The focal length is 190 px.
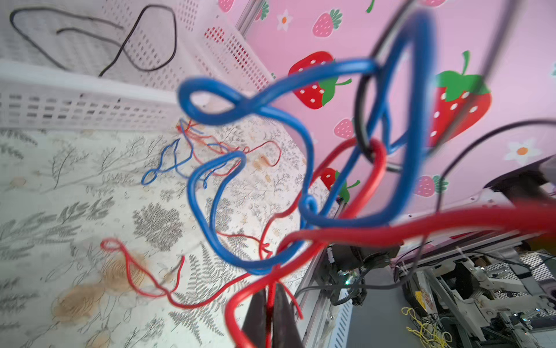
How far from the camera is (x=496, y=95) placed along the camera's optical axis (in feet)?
1.578

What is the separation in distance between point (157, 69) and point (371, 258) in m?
0.503

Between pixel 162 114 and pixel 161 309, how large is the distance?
0.751 ft

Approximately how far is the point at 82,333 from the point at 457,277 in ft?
4.776

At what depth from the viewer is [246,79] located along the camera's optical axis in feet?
1.876

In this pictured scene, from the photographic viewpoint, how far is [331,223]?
0.084 meters

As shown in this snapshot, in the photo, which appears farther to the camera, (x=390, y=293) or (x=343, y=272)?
(x=390, y=293)

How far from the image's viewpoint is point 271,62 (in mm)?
744

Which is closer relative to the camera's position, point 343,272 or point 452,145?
point 343,272

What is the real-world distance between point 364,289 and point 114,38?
2.355 feet

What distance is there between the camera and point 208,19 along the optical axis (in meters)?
0.567

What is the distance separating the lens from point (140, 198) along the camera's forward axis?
254mm

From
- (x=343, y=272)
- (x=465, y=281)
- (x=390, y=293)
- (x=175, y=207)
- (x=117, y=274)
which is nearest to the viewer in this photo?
(x=117, y=274)

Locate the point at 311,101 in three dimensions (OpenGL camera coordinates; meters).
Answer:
(0.149, 0.276, -0.704)

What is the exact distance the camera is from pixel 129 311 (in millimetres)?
193

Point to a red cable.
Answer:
(360, 232)

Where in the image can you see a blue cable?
[420, 121]

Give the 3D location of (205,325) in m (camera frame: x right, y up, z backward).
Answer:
(-0.076, -0.158, -0.230)

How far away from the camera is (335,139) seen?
69.7 centimetres
